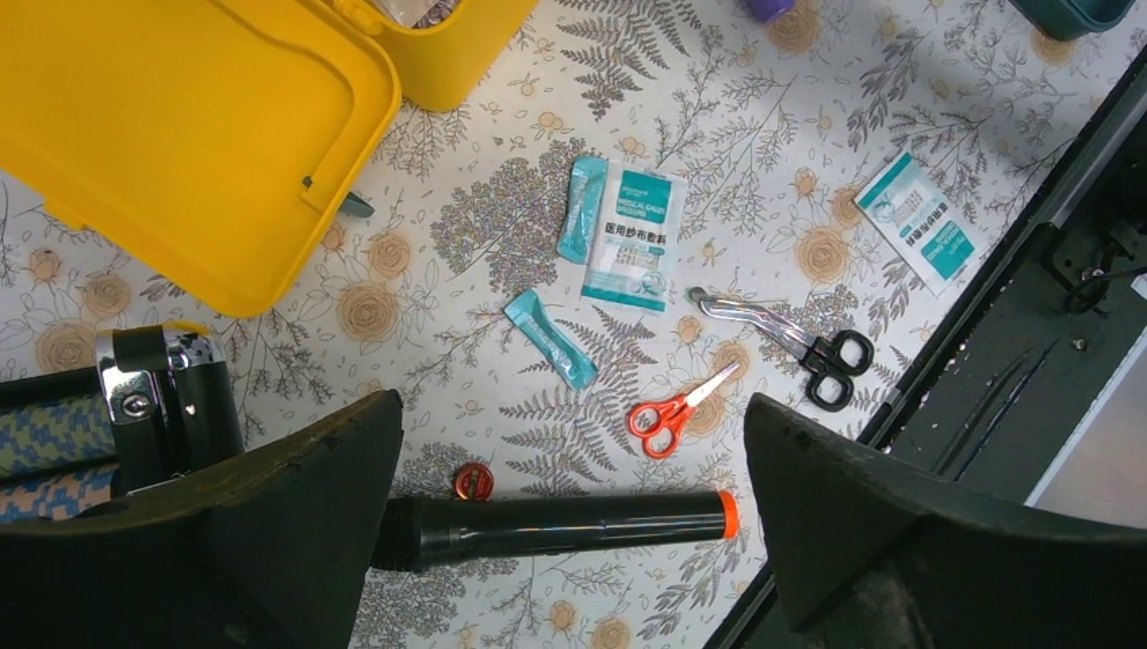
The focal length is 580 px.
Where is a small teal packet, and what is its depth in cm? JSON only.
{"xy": [524, 310], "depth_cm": 39.7}
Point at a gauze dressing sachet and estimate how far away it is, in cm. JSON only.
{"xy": [643, 199], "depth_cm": 40.7}
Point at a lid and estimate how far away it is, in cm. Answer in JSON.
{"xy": [196, 102], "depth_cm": 30.2}
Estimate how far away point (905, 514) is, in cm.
7.4
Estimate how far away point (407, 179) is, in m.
0.389
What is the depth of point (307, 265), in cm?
38.2
